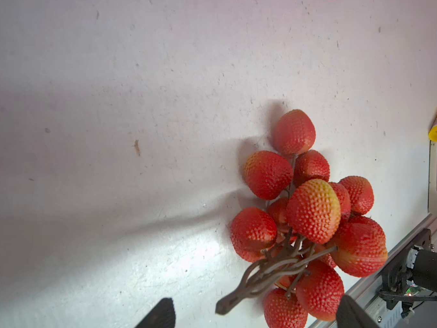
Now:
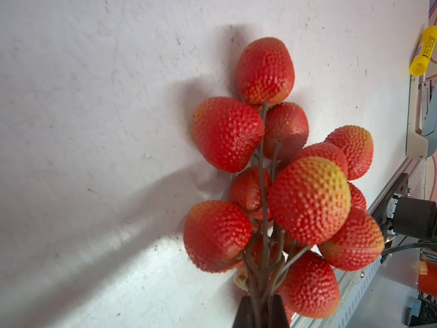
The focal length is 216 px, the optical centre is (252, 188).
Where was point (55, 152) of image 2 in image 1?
[179, 154]
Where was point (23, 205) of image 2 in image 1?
[158, 181]
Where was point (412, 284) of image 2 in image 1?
out of view
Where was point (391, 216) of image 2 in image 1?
[411, 266]
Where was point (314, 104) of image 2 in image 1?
[338, 152]
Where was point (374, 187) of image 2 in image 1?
[393, 234]
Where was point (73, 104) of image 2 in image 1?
[193, 130]
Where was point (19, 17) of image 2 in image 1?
[181, 86]
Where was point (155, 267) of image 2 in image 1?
[213, 244]
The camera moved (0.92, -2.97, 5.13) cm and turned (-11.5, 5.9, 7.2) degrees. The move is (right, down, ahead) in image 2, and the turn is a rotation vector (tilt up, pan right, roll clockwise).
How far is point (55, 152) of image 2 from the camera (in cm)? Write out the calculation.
Same point in image 1: (179, 154)
Lens distortion: small
With the camera's turn undone = (179, 154) rotated by (11.5, -5.9, -7.2) degrees = (142, 117)
Disparity in x = 142 - 55 = 87 px
Pixels from centre = 142 - 252 = -110 px
Depth = (focal length * move right - pixels from centre * move ahead) / disparity = (216 * 0.92 - (-110) * 5.13) / 87 = (198.72 - (-564.3)) / 87 = 763.02 / 87 = 8.8 cm
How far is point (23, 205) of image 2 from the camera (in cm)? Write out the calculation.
Same point in image 1: (158, 181)
Lens distortion: small
With the camera's turn undone = (158, 181) rotated by (11.5, -5.9, -7.2) degrees = (125, 150)
Disparity in x = 125 - 23 = 102 px
Pixels from centre = 125 - 252 = -127 px
Depth = (focal length * move right - pixels from centre * move ahead) / disparity = (216 * 0.92 - (-127) * 5.13) / 102 = (198.72 - (-651.51)) / 102 = 850.23 / 102 = 8.3 cm
